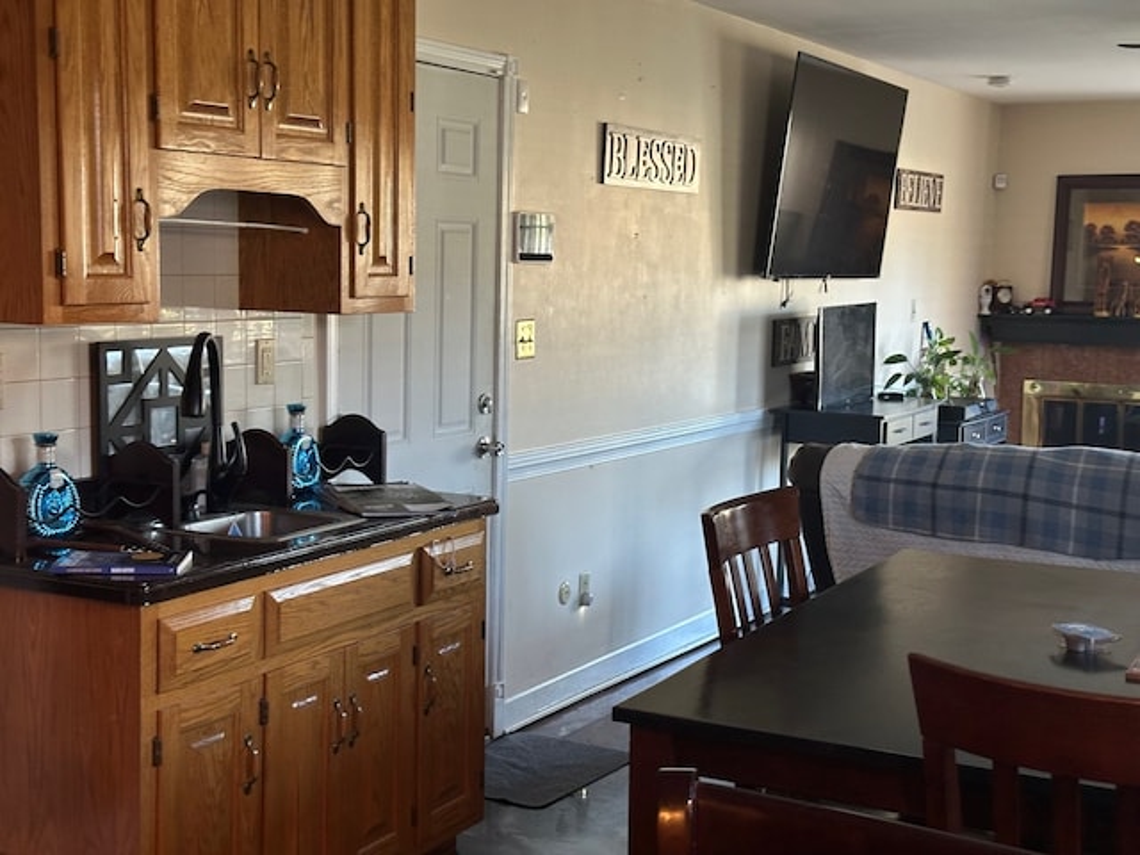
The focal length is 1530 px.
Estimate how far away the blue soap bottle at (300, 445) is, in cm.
386.1
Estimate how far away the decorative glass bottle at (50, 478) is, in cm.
316.0
